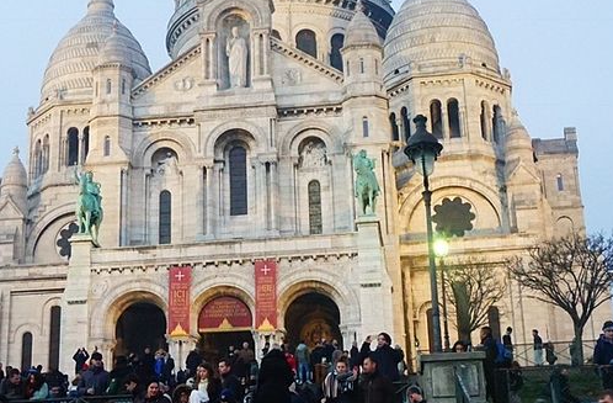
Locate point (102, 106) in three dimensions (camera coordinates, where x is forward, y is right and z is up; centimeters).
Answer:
(4766, -829, 386)

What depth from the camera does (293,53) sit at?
4906 cm

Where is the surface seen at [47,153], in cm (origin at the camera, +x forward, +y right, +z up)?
(6384, -1414, 262)

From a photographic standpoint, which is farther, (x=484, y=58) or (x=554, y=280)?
(x=484, y=58)

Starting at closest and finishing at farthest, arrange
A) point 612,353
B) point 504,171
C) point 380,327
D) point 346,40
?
1. point 612,353
2. point 380,327
3. point 346,40
4. point 504,171

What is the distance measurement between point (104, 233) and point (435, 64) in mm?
22016

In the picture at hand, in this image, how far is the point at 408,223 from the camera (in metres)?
56.1

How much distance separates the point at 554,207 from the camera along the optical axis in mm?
61122

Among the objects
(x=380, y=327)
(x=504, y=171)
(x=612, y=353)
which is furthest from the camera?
(x=504, y=171)

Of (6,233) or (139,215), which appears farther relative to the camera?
(6,233)

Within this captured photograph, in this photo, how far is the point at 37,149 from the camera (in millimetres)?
64673

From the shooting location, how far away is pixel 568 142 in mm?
63253

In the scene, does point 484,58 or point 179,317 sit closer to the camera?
point 179,317

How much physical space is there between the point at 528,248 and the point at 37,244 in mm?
25328

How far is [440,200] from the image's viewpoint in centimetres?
5761

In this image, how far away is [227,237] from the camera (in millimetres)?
45820

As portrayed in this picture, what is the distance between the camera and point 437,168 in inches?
2283

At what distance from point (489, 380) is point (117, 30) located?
5110 centimetres

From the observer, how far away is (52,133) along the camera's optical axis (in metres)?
63.4

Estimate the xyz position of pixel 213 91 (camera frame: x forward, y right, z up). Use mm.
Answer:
(47881, -3787, 4466)

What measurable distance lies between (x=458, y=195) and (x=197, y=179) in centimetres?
1589

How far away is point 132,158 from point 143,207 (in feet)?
6.84

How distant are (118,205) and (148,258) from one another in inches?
168
